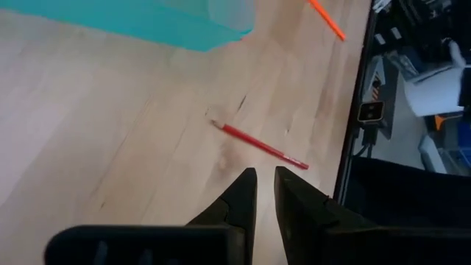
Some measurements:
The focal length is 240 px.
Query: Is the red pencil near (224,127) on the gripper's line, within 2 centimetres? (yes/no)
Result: no
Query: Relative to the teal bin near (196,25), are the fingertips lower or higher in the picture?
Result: lower
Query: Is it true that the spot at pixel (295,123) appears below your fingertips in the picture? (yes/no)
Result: no
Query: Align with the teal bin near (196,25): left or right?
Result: left
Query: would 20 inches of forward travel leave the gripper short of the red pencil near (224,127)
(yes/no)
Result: no
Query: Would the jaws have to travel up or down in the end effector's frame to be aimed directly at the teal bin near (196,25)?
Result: up
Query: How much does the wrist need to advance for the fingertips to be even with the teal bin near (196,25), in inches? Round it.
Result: 5 inches
